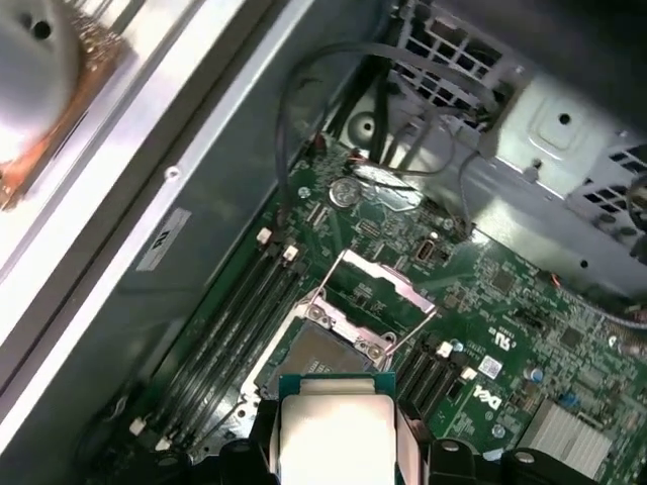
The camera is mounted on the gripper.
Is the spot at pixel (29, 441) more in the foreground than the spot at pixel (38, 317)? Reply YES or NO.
NO
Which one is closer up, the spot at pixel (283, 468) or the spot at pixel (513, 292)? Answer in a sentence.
The spot at pixel (283, 468) is the nearer one.
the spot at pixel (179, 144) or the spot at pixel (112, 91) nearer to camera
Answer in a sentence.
The spot at pixel (179, 144) is closest.
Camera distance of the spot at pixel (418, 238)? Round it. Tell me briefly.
Around 27 cm.
